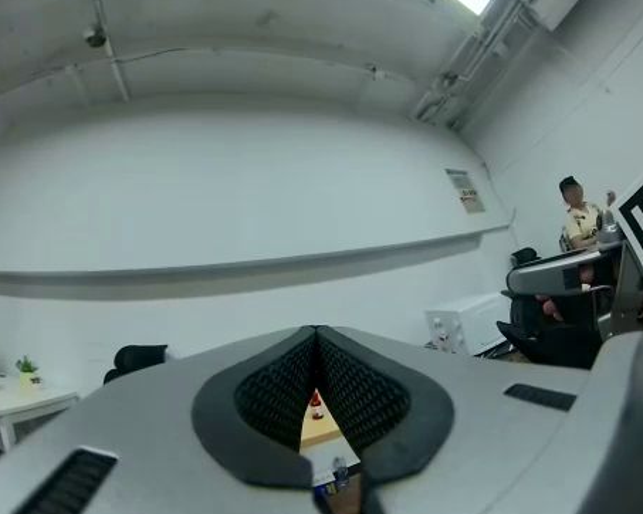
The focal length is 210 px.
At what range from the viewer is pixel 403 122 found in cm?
219.6

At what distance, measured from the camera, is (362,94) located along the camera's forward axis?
184.3cm

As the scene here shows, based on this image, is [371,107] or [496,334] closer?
[496,334]

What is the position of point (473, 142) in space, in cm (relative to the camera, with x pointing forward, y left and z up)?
(246.5, -224.5, 157.2)

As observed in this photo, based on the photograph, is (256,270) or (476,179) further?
(476,179)

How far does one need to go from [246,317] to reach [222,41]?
216.0cm

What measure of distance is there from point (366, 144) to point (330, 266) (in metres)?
1.24

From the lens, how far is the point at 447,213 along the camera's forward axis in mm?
1834

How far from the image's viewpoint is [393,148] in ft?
6.35

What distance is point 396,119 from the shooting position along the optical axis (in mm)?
2172

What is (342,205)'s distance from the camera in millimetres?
1514

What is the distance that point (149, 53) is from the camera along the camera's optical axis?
2.975ft

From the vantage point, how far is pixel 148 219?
1.08 m

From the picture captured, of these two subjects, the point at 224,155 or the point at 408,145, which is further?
the point at 408,145

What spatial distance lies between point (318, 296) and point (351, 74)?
209.6 centimetres

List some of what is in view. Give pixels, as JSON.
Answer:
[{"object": "small bottle", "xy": [315, 399]}]

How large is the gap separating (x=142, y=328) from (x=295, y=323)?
0.94 m

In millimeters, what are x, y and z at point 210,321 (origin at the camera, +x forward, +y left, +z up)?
(1193, 648, -401)
